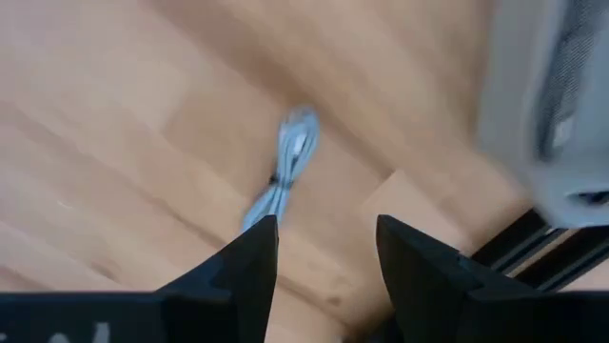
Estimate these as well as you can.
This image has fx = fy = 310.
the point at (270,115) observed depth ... 0.217 m.
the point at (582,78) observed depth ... 0.219 m.
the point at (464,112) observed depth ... 0.224 m.
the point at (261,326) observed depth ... 0.080 m.
